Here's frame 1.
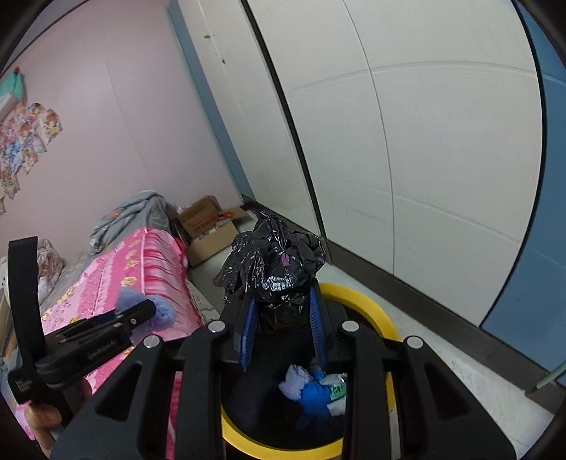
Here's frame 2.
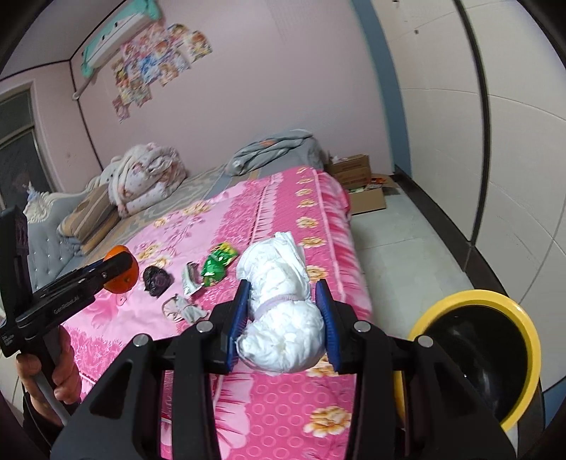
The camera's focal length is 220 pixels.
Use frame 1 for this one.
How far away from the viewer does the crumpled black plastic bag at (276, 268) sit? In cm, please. Roughly 11.7 centimeters.
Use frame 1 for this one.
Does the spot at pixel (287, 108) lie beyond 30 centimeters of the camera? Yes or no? Yes.
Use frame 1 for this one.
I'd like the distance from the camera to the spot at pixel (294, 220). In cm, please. Roughly 118.2 centimeters.
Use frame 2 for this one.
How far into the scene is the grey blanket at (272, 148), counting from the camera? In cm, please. Roughly 130.0 centimeters.
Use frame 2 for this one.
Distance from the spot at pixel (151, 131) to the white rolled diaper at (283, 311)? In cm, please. Roughly 223.2 centimeters.
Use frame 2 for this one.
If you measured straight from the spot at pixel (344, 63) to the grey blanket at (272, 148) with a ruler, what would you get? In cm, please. Roughly 90.7 centimeters.
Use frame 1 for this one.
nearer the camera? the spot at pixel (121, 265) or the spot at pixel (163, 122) The spot at pixel (121, 265).
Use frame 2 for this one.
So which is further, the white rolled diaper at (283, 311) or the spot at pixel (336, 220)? The spot at pixel (336, 220).
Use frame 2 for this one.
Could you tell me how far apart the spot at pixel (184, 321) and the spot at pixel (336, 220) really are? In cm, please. Roughly 42.5 centimeters.
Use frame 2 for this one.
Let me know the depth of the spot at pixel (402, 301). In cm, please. Roughly 84.3 centimeters.
